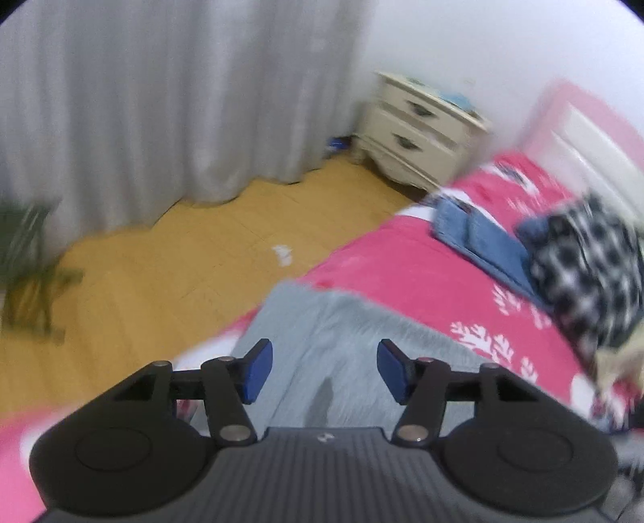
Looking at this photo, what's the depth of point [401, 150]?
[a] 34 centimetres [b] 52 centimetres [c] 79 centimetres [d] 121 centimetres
d
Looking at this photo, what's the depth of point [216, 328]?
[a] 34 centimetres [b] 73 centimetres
b
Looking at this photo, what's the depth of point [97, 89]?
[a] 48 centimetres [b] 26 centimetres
a
